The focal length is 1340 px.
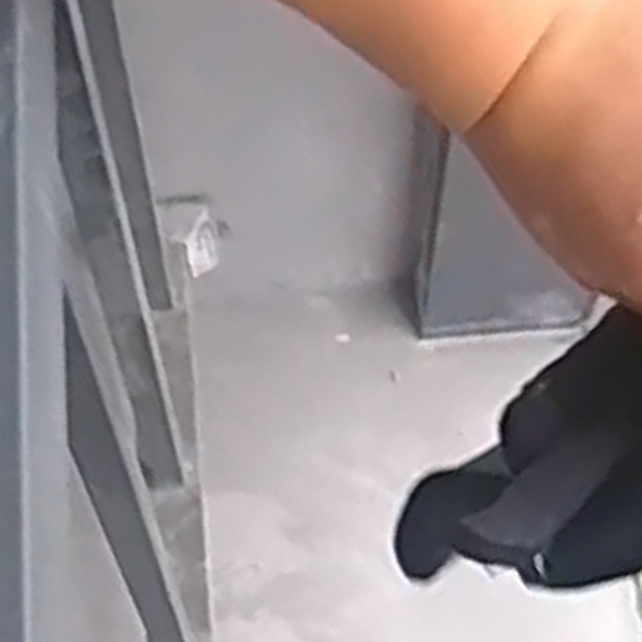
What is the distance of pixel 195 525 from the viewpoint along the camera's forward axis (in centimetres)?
84.9

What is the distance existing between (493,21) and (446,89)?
2.2 centimetres

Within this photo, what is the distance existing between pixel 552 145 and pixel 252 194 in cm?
62.1

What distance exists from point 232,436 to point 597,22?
0.717 meters

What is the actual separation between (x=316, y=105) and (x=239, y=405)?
0.829 ft

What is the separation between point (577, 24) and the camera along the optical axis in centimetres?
35.5

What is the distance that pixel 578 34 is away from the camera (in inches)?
13.96

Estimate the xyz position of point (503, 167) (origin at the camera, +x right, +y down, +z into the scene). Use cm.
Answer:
(4.9, -4.1, 36.8)

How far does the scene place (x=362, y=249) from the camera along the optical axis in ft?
3.368

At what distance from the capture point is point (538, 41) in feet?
1.157

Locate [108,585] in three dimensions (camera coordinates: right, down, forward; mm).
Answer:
(-134, 166, 835)

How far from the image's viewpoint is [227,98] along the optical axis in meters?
0.901

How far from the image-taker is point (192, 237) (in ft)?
3.132

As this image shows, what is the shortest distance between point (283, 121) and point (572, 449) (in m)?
0.526

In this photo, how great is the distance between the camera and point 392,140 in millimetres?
951

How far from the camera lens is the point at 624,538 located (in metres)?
0.458

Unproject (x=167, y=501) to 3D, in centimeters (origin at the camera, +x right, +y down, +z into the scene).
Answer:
(-9.8, 11.5, 84.9)

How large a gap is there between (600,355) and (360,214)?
1.879ft
